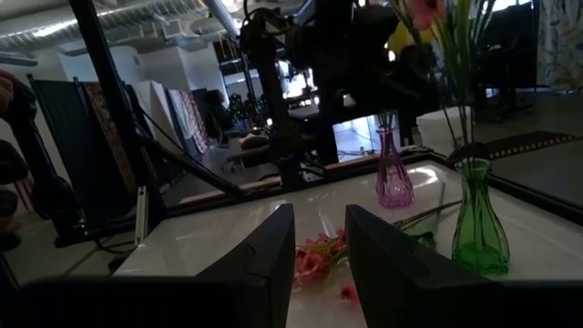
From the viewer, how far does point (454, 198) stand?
0.528 metres

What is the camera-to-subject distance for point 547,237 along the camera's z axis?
0.369m

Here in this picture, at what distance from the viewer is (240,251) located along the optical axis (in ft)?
0.225

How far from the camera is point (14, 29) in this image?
12.269ft

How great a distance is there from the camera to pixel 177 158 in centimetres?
72.6

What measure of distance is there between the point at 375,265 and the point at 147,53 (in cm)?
573.3

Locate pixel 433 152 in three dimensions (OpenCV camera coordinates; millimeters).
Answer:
(364, -35, 762)

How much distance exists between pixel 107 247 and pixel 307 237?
58.8 cm

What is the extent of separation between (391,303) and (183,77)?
550.3 cm

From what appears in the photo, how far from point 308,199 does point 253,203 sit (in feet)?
0.479

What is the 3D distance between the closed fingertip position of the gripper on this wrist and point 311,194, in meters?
0.605

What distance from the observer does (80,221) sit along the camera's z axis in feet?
2.580

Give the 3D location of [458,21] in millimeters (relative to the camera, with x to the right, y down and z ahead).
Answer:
(145, -126, 255)

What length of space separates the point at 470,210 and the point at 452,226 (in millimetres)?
120

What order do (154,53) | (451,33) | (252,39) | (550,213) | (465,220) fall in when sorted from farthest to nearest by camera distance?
1. (154,53)
2. (252,39)
3. (550,213)
4. (465,220)
5. (451,33)

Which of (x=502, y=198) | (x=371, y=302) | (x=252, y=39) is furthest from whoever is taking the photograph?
(x=252, y=39)

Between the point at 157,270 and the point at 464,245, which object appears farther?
the point at 157,270

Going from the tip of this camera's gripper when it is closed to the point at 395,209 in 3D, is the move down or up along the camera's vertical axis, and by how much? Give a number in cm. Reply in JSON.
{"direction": "down", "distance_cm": 6.1}

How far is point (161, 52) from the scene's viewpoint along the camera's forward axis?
4910mm

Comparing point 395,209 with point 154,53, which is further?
point 154,53

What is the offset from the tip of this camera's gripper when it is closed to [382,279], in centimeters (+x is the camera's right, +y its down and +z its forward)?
(1.1, 0.9, -3.7)

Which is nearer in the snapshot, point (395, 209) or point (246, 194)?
point (395, 209)

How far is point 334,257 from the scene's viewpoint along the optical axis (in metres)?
0.401

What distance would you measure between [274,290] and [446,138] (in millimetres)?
2743

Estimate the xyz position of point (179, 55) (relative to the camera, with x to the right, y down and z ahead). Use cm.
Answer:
(-190.0, -187.0, 494.7)

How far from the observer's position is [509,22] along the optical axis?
13.143ft

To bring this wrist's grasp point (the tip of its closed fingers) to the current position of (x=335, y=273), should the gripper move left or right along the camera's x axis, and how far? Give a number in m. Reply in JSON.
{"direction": "right", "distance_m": 0.048}
